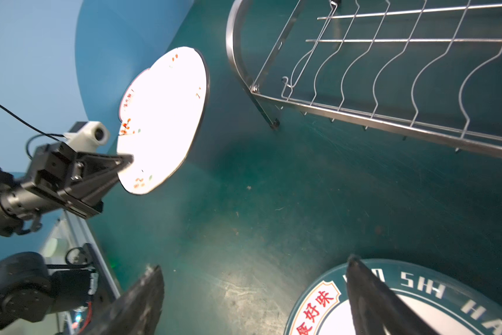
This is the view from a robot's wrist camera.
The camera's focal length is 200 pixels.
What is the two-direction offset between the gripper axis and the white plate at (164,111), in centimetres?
Left by 12.3 cm and up by 2.4 cm

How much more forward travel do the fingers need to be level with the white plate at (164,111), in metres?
About 0.224 m

